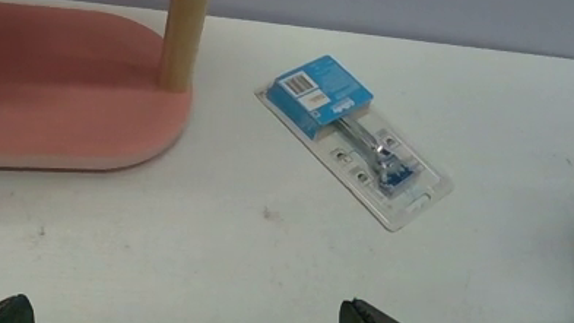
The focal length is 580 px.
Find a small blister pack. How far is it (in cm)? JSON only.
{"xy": [319, 100], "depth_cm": 55.8}
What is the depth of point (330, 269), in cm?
48.8
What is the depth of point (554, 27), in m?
0.70
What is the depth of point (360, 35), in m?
0.66
